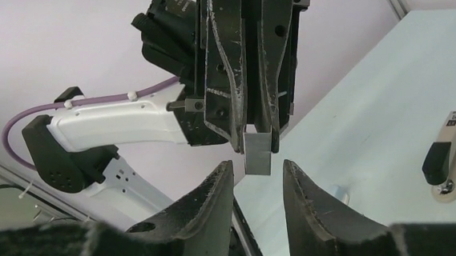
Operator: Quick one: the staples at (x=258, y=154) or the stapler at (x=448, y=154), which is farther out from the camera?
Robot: The stapler, by depth.
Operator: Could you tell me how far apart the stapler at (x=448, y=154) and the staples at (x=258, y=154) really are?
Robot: Looks like 15.3 in.
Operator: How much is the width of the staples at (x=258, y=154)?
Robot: Somewhere near 0.5 in.
